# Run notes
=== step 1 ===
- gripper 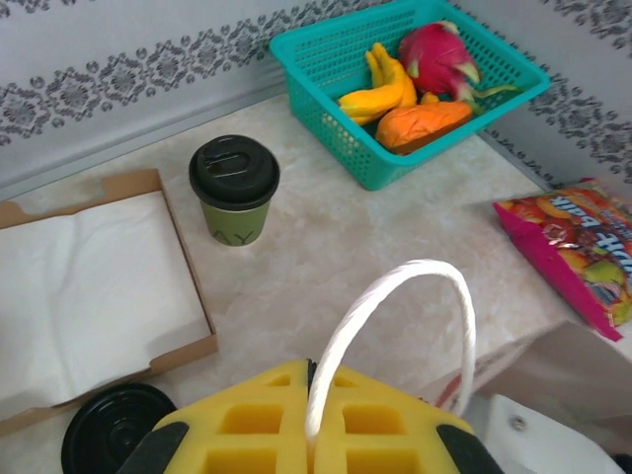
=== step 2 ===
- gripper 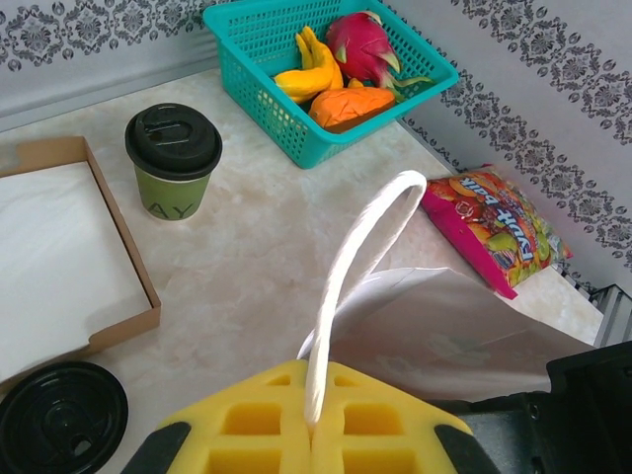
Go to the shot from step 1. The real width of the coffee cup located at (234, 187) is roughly 8.0 centimetres.
